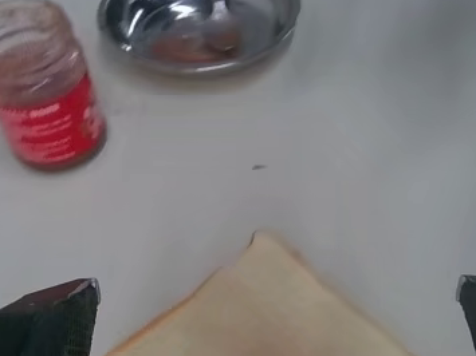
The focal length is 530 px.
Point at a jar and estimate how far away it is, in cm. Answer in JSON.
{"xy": [23, 50], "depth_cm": 25.8}
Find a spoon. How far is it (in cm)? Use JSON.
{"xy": [223, 36], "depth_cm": 37.7}
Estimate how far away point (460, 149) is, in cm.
31.1
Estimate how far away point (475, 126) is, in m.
0.322
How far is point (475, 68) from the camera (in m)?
0.353
